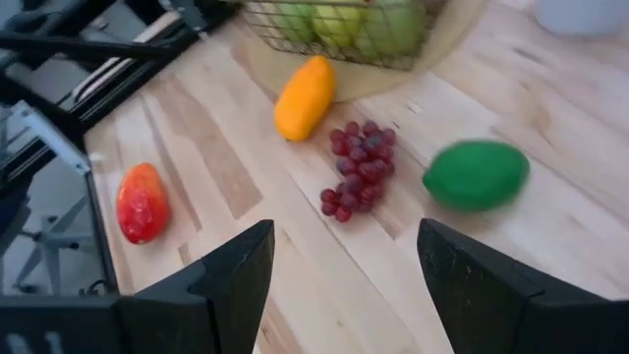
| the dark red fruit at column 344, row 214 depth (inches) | 13.0 |
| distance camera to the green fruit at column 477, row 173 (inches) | 10.6 |
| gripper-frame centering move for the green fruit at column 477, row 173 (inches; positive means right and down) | 4.8, 1.3 |
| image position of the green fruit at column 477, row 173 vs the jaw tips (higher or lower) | higher |
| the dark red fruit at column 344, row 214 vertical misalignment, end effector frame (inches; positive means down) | 3.7 |
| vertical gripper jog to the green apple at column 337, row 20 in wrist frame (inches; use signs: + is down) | -4.1 |
